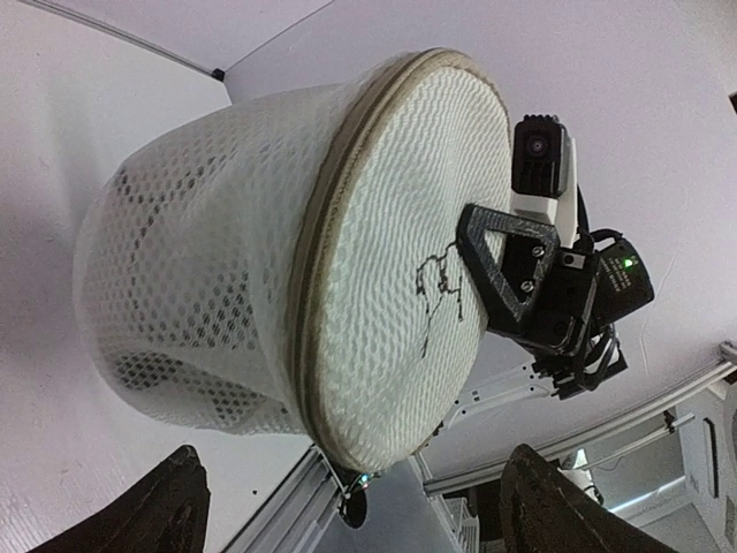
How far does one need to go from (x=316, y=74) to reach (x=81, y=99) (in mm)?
499

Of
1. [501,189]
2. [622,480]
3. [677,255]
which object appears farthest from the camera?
[622,480]

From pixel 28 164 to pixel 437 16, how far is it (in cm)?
73.7

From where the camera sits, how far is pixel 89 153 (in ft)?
1.193

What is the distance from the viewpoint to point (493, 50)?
0.645 m

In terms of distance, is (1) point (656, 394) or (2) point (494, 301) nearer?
(2) point (494, 301)

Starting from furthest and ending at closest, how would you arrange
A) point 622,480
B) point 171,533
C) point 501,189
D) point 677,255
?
1. point 622,480
2. point 677,255
3. point 501,189
4. point 171,533

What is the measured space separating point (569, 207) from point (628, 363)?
0.596 m

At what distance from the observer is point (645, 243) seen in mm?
604

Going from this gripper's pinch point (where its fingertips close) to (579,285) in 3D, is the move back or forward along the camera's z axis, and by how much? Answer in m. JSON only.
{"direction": "forward", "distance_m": 0.113}

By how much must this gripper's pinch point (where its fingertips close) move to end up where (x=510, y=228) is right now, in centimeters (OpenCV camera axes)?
(7.6, -7.3, 9.0)

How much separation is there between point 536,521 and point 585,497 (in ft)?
0.062

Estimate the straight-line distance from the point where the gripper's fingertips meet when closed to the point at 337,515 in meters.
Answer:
0.479

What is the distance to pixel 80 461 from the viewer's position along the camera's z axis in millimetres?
232

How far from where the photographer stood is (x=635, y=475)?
314.9 cm

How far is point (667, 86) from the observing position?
54.8 cm

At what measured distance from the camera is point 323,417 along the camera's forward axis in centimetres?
10.2

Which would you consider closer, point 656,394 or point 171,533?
point 171,533

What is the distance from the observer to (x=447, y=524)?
779mm

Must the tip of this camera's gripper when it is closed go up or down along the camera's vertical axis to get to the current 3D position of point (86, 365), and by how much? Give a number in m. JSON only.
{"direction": "down", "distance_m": 0.030}

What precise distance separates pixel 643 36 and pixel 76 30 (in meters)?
0.994

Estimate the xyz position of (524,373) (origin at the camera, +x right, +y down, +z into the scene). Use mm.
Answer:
(245, 153, 536)

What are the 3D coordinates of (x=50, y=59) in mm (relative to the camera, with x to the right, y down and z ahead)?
(-382, -261, 331)

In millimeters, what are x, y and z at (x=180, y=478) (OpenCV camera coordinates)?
(-43, 50, 79)

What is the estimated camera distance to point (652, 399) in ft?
2.026

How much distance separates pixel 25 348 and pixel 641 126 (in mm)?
937

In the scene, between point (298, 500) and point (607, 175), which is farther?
point (607, 175)
